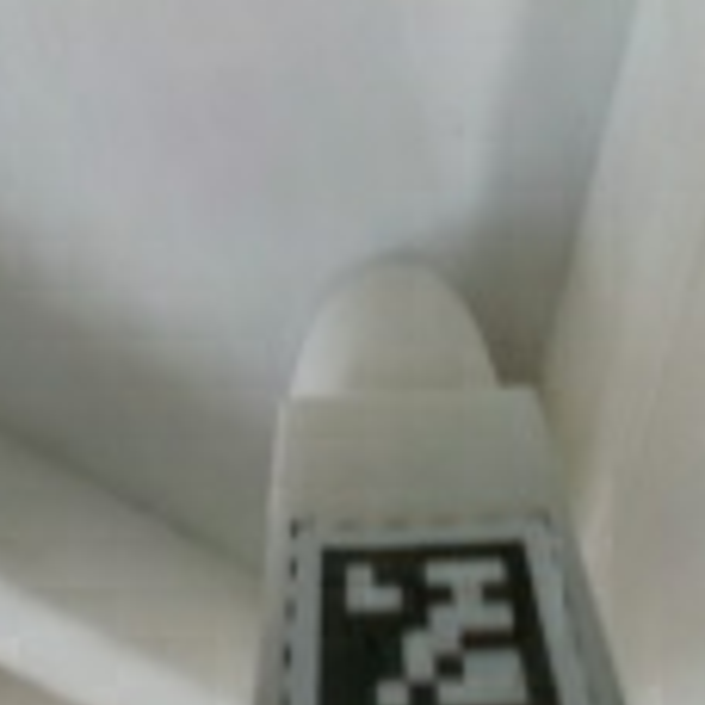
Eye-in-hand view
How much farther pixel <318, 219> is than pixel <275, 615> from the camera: 6.1cm.
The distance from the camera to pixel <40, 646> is 12.7cm.
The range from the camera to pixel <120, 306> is 14.6cm.
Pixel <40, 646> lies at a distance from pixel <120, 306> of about 3.2cm.
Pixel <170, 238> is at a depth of 14.4cm.
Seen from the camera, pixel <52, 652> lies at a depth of 12.7cm.
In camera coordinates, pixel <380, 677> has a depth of 7.7cm.
